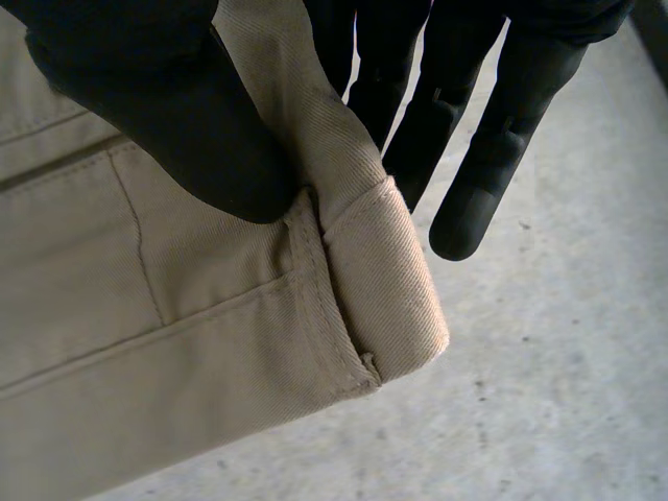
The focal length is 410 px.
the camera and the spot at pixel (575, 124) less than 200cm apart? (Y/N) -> Y
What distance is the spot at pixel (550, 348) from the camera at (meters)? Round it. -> 0.70
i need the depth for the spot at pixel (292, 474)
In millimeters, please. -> 512
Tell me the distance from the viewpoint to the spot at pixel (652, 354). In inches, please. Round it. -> 30
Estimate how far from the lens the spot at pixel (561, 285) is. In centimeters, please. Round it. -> 74
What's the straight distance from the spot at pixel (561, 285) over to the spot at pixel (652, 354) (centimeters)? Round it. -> 23
